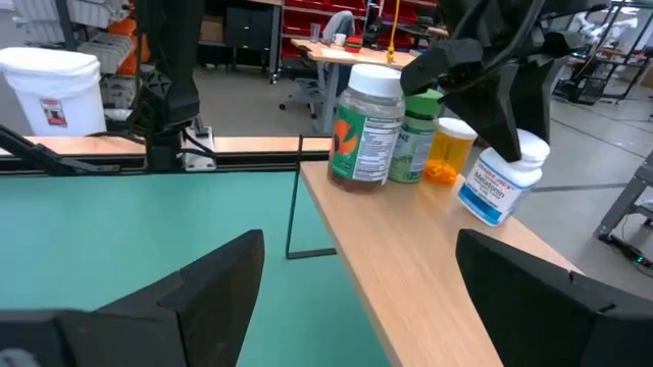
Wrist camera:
Input: Is the amber bottle at pixel (x=446, y=153) beyond where the jaws end up after a 10 cm advance along their pointing direction? Return JSON.
Output: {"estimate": true}
Input: What lateral offset do the fingertips have to make up to be aligned with the amber bottle at pixel (x=446, y=153)? (Unit: cm) Return JSON. Count right as positive.
Output: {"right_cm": 12}
Input: Along the gripper's pointing direction, how far is the fingertip plane from the white blue-labelled bottle at pixel (x=500, y=181)? (Unit: cm) Return JSON.
Output: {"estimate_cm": 17}
Input: Am I to the right of the white blue-labelled bottle at pixel (x=500, y=181), meaning I should slide left? Return JSON.
Output: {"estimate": false}
